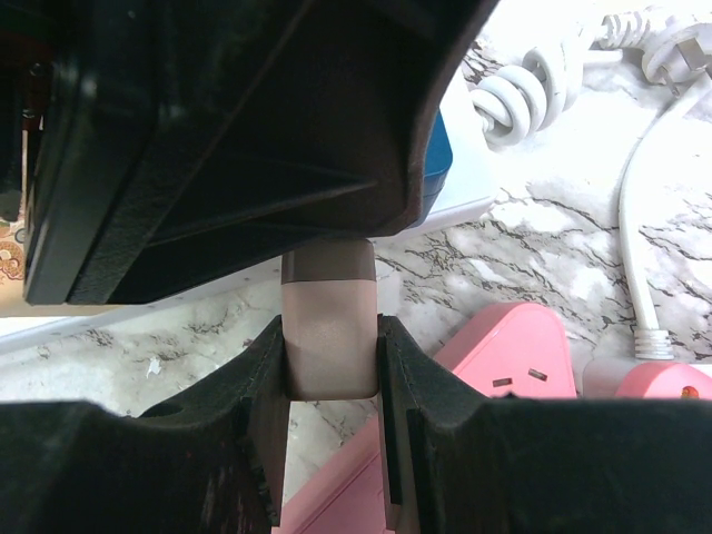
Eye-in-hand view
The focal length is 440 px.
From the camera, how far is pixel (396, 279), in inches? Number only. 7.7
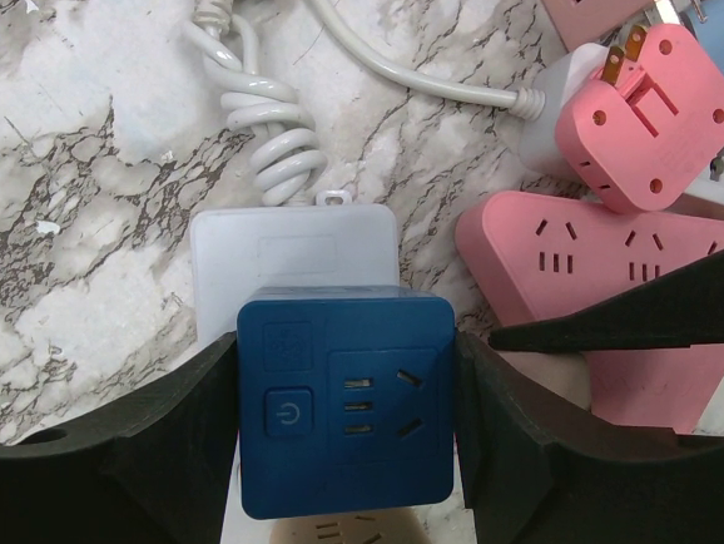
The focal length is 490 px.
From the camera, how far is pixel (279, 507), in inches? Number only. 5.1
